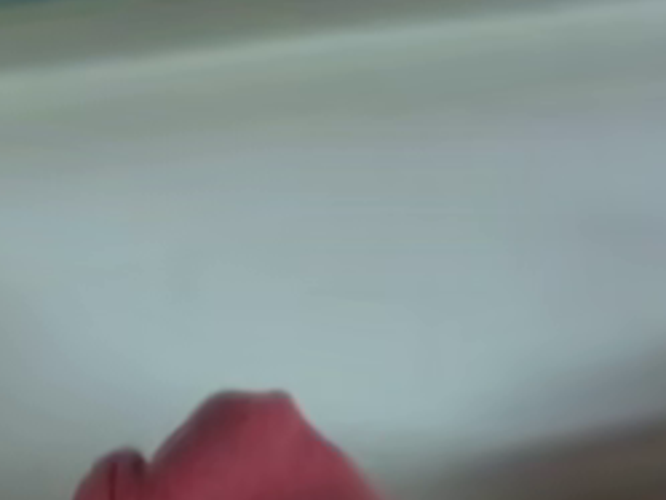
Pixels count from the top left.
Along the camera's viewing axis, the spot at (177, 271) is 0.326 metres out.
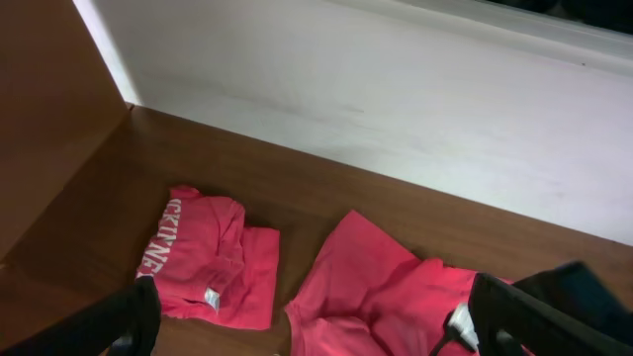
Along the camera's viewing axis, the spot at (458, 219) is 0.707 metres out.
